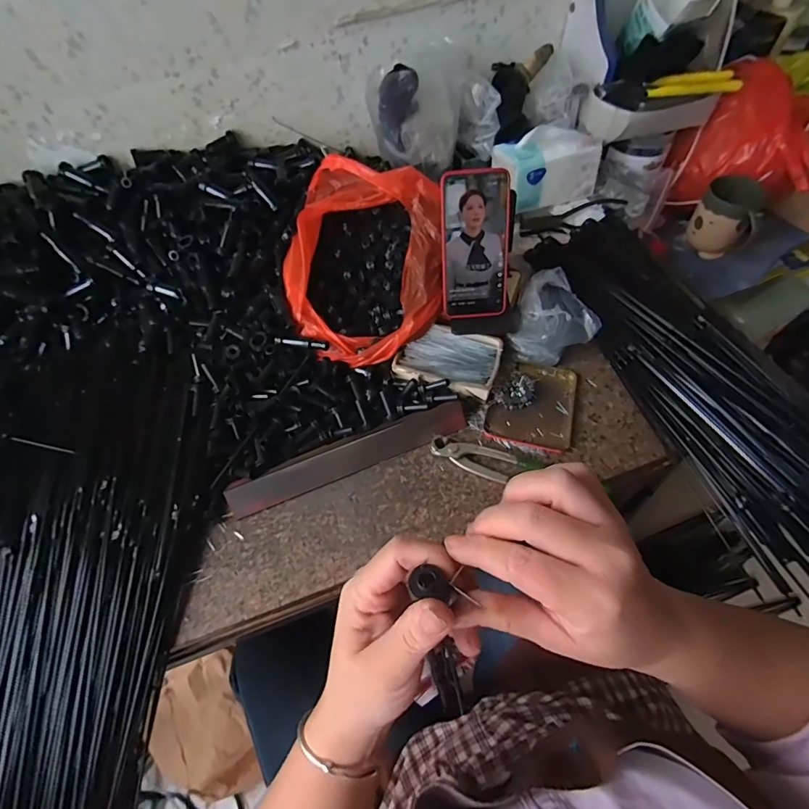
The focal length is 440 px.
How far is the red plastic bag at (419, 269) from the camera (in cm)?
55.0
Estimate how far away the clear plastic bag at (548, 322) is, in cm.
57.2
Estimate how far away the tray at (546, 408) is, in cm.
53.9
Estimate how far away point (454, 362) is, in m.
0.547
